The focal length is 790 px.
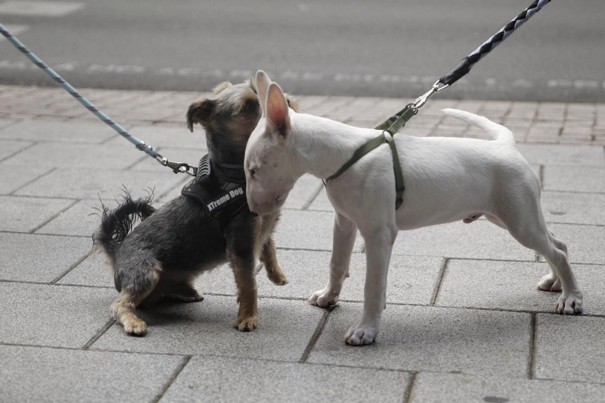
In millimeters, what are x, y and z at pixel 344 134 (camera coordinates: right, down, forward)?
(188, -305, 3584)

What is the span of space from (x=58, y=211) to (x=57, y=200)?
240mm

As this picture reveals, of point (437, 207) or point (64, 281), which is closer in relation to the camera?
point (437, 207)

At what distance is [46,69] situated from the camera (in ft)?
14.8

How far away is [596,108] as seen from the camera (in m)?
8.32

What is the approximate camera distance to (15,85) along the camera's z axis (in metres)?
9.69

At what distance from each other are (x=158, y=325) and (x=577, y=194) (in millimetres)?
3377

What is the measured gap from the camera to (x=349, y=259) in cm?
407

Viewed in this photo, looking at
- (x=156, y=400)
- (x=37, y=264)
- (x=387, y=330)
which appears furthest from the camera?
(x=37, y=264)

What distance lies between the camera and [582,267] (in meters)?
4.55

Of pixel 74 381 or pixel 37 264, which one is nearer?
pixel 74 381

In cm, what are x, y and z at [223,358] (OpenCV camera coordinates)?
(-36, 72, 361)

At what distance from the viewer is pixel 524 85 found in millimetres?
9258

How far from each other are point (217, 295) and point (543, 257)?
70.6 inches

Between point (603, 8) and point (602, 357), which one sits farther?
point (603, 8)

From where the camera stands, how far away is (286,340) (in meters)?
3.80

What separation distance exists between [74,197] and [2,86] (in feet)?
14.4

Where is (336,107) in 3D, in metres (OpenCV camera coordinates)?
(0.36, -1.01, 8.47)

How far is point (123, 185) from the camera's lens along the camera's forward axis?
18.2 feet

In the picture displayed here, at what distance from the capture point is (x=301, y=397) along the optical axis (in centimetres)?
323

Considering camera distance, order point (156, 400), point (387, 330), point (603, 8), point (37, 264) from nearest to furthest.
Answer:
point (156, 400)
point (387, 330)
point (37, 264)
point (603, 8)

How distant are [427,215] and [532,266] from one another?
1194 millimetres

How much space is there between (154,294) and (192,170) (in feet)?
8.17
